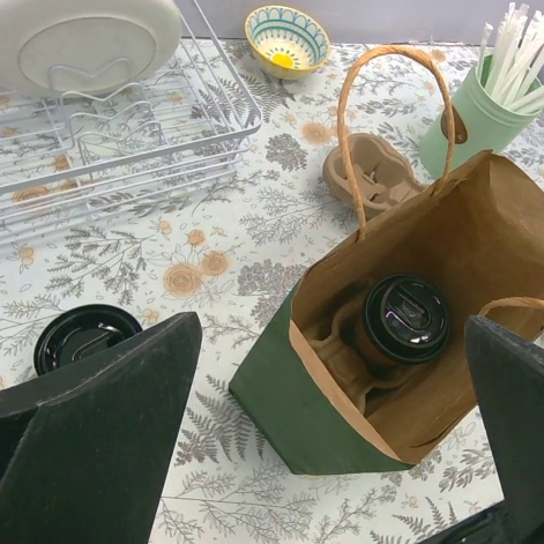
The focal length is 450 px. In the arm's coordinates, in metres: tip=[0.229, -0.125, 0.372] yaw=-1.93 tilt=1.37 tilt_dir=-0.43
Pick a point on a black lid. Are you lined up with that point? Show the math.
Black lid: pixel (83, 334)
Spot straight below the gripper: (217, 445)
Offset right in the picture: about -0.138 m
Offset up in the picture: about 0.088 m
Picture right, in the arm's axes = (cos(yaw), sin(yaw)) = (cos(-1.93), sin(-1.93)) = (-0.352, -0.936)
Picture up, in the arm's axes = (-sin(yaw), cos(yaw)) = (0.936, -0.352)
Move = offset right * picture right + offset up * picture up = -0.138 * (-0.352, -0.936) + 0.088 * (0.936, -0.352) = (0.131, 0.098) m
New position = tip + move = (0.229, -0.125) + (0.131, 0.098) = (0.360, -0.027) m
Length of the move = sqrt(0.131^2 + 0.098^2) = 0.164 m
Lined up (within 0.02 m)? 0.164 >= 0.02, so no
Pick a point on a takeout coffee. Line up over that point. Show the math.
Takeout coffee: pixel (405, 319)
Spot straight below the gripper: (217, 445)
Offset right in the picture: about 0.142 m
Offset up in the picture: about 0.102 m
Picture right, in the arm's axes = (cos(yaw), sin(yaw)) = (cos(-1.93), sin(-1.93)) = (-0.352, -0.936)
Picture up, in the arm's axes = (-sin(yaw), cos(yaw)) = (0.936, -0.352)
Move = offset right * picture right + offset up * picture up = 0.142 * (-0.352, -0.936) + 0.102 * (0.936, -0.352) = (0.045, -0.169) m
New position = tip + move = (0.229, -0.125) + (0.045, -0.169) = (0.274, -0.294) m
Length of the move = sqrt(0.045^2 + (-0.169)^2) = 0.175 m
Lined up before the move (within 0.02 m)? 0.175 >= 0.02, so no
